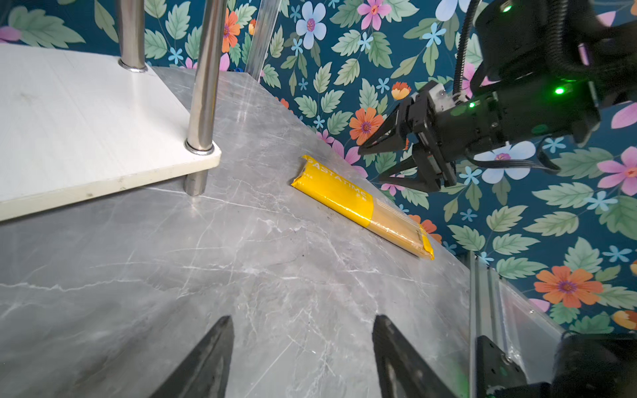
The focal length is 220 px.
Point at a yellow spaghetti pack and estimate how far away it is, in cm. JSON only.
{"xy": [319, 183], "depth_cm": 38.3}
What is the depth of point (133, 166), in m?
0.20
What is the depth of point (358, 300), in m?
0.29
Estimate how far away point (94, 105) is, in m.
0.22
